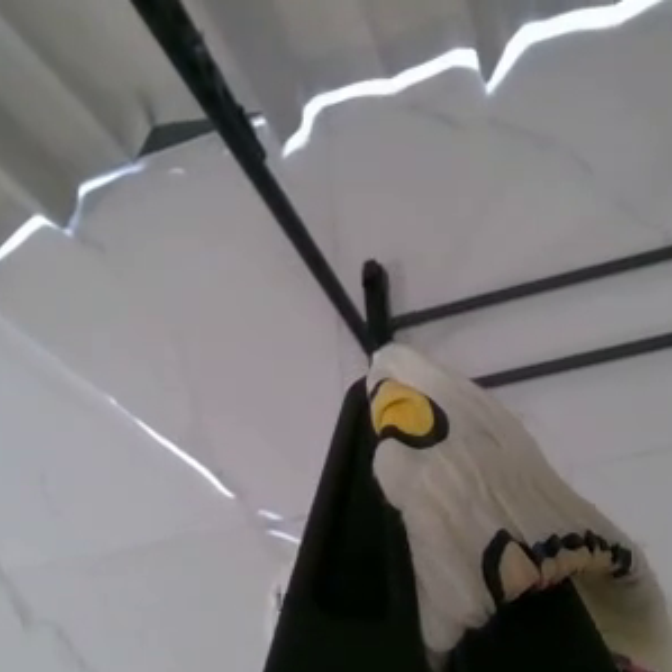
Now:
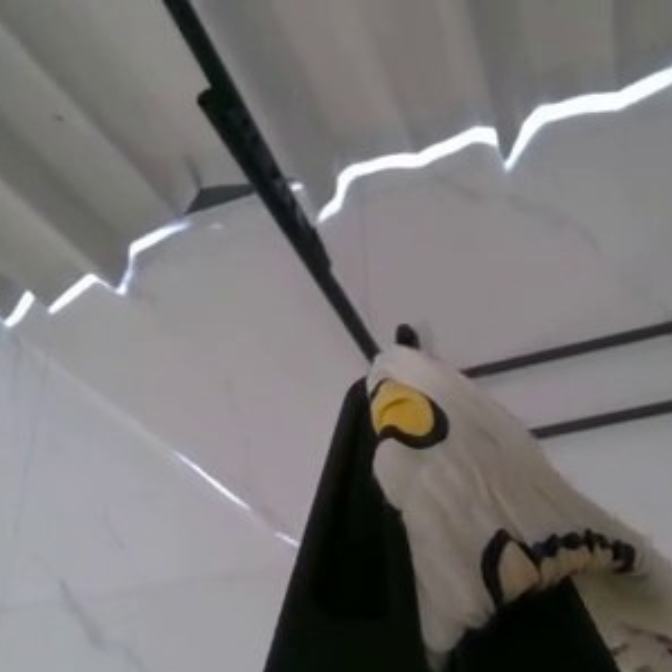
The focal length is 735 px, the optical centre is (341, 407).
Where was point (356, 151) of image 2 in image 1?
[323, 79]
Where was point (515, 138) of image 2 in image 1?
[498, 59]
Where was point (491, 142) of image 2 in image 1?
[471, 65]
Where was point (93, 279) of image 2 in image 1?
[40, 221]
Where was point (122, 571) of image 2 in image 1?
[57, 540]
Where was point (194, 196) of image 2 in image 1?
[147, 134]
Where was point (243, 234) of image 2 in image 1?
[201, 174]
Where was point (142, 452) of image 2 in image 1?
[85, 410]
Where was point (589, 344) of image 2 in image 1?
[581, 275]
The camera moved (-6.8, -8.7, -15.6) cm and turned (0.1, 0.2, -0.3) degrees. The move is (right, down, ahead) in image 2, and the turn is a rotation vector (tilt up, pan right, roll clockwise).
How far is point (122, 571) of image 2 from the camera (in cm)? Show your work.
Same point in image 1: (57, 540)
Lens distortion: small
Without the rotation = (57, 540) rotated by (-0.1, -0.2, 0.3) degrees = (53, 540)
Parallax in x = 53 - 122 = -69 px
Pixels from centre = 53 - 341 = -288 px
Depth = (focal length * move right - pixels from centre * move ahead) / parallax = (735 * (-6.8) - (-288) * (-15.6)) / (-69) = (-4998 - 4492.8) / (-69) = -9490.8 / (-69) = 137.5 cm
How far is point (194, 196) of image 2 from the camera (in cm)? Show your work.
Same point in image 1: (147, 134)
Lens distortion: small
Without the rotation = (147, 134) rotated by (-0.1, -0.2, 0.3) degrees = (146, 134)
Parallax in y = 134 - 196 = -62 px
Pixels from centre = 134 - 407 = -273 px
Depth = (focal length * move down - pixels from centre * move ahead) / parallax = (735 * (-8.7) - (-273) * (-15.6)) / (-62) = (-6394.5 - 4258.8) / (-62) = -10653.3 / (-62) = 171.8 cm
